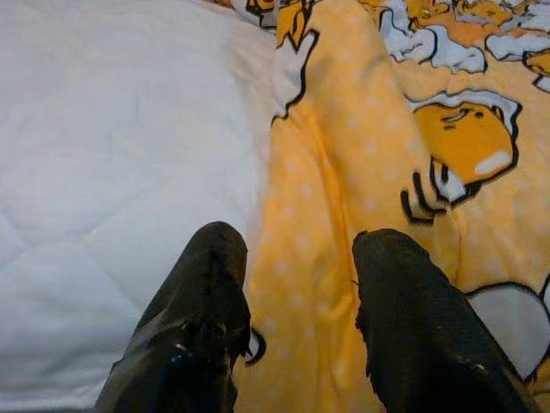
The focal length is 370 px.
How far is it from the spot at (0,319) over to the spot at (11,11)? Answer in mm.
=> Roughly 560 millimetres in a straight line.
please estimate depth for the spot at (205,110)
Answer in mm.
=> Roughly 408 millimetres from the viewpoint.
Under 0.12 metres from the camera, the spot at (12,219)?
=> Nope
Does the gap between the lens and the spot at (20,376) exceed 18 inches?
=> Nope
